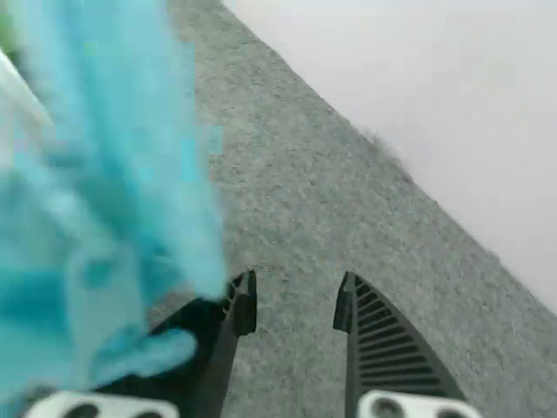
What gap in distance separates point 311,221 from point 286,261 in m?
0.045

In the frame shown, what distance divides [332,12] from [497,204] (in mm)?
230

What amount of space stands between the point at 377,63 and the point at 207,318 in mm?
320

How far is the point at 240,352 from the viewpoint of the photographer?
23.4 centimetres

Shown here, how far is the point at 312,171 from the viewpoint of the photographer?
1.123 feet

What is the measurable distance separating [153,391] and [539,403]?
1.087 ft

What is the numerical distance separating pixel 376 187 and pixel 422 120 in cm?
7.4

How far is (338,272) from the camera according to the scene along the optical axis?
294 millimetres

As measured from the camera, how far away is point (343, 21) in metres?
0.359

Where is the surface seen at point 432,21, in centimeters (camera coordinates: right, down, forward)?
(11.7, -15.2, 31.9)

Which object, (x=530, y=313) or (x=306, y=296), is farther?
(x=530, y=313)

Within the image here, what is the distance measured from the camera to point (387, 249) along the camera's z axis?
1.067 ft

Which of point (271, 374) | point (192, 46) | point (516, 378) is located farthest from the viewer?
point (192, 46)

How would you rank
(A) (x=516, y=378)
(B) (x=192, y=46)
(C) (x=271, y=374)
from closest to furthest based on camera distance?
(C) (x=271, y=374), (A) (x=516, y=378), (B) (x=192, y=46)

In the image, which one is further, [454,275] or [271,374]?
[454,275]

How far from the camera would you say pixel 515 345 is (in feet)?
1.053

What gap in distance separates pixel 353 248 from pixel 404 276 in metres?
0.047

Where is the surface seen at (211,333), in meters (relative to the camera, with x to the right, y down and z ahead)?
(-0.019, 0.031, 0.097)

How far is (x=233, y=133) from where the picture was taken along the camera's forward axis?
1.084 ft

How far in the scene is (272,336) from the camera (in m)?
0.246

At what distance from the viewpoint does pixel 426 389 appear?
0.263 feet

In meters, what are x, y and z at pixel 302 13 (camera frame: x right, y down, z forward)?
(0.014, -0.188, 0.378)
